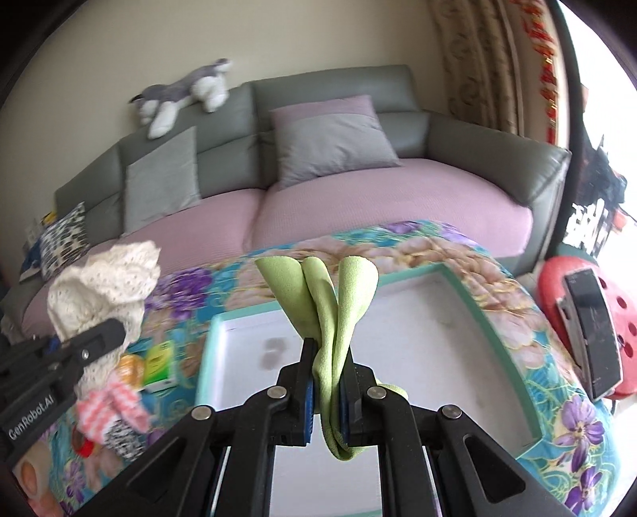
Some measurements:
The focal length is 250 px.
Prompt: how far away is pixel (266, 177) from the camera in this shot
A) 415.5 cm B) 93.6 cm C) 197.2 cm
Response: B

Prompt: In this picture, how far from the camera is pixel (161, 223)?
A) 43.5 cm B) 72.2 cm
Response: B

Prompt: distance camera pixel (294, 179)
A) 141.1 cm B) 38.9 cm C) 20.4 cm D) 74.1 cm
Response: D

